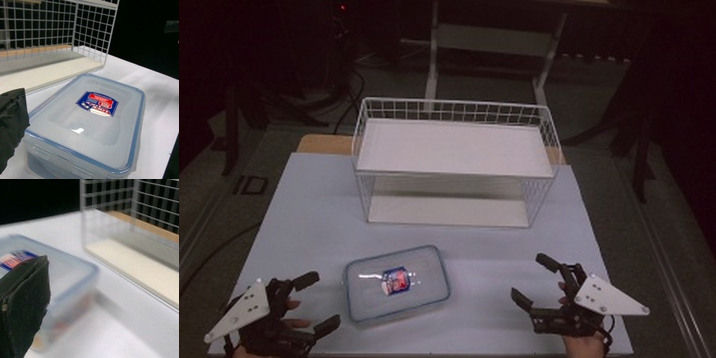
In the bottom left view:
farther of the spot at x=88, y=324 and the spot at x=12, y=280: the spot at x=88, y=324
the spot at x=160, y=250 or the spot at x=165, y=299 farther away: the spot at x=160, y=250
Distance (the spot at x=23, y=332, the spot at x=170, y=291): 308 mm
